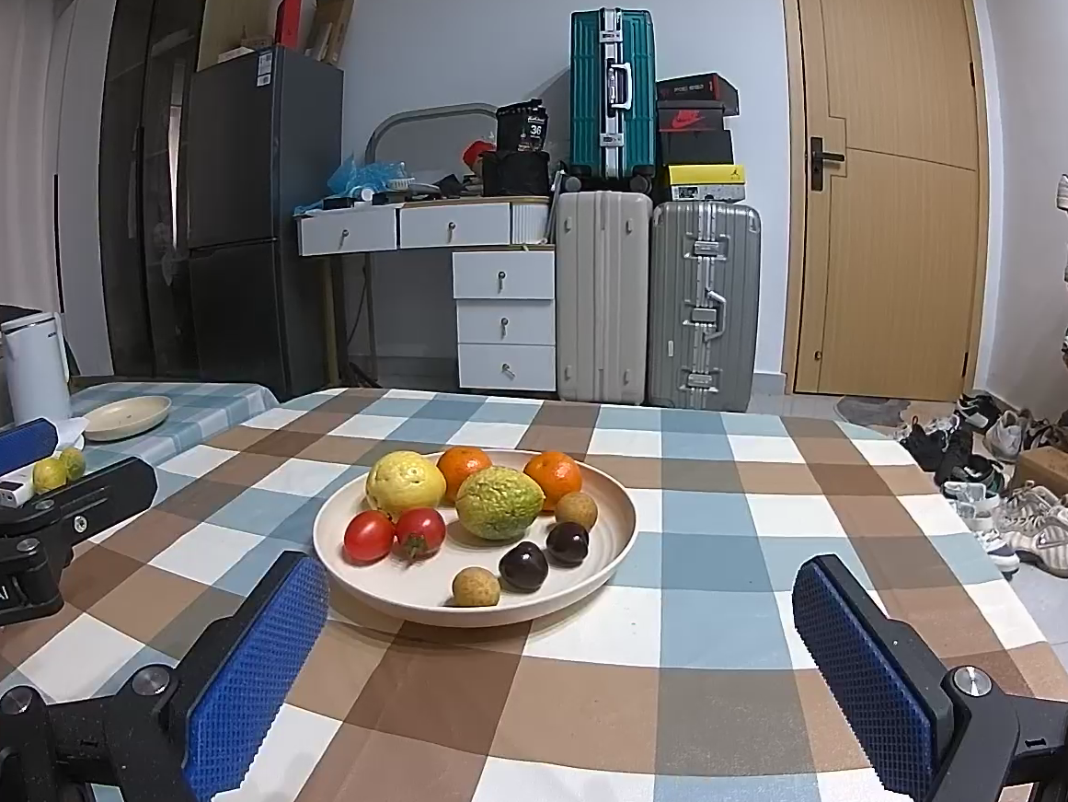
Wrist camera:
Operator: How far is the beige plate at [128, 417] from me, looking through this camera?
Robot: Approximately 77.9 cm.
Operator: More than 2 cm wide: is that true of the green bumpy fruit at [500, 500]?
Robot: Yes
